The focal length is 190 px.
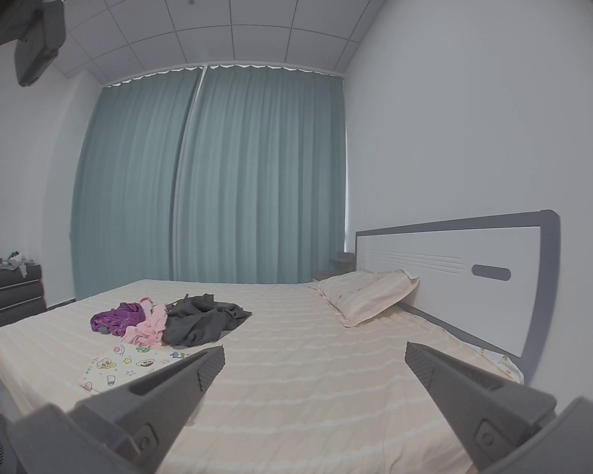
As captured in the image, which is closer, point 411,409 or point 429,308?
point 411,409

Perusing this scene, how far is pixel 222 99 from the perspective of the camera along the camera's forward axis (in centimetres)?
186.2

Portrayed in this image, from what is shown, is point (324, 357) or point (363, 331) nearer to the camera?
point (324, 357)

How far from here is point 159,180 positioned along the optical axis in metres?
1.751

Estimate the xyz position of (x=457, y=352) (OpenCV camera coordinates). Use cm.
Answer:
(52.2, 36.7, 42.9)

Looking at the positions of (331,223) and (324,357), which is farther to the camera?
(331,223)

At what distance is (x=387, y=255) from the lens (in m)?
1.116

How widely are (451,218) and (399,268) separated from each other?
42.7 centimetres

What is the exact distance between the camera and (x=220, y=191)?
184.8cm

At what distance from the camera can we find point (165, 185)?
176.4 cm

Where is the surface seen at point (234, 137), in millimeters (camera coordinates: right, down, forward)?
(-650, -1041, 1868)

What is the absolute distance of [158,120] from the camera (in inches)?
68.31

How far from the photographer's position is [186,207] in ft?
5.918

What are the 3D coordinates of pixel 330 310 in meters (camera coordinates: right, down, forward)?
(0.170, 0.371, 0.918)

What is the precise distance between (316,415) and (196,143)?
2305 millimetres

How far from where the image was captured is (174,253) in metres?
1.750

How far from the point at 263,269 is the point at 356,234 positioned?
0.957 m

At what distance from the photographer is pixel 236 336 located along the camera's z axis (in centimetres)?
63.9

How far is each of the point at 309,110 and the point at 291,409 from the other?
2.473 m

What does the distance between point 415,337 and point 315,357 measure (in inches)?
15.42

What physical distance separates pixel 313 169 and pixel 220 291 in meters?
1.480

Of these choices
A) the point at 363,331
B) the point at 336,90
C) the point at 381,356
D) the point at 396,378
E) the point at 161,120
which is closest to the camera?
the point at 396,378

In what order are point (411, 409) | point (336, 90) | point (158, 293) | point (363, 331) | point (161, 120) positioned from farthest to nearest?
point (336, 90) → point (161, 120) → point (158, 293) → point (363, 331) → point (411, 409)
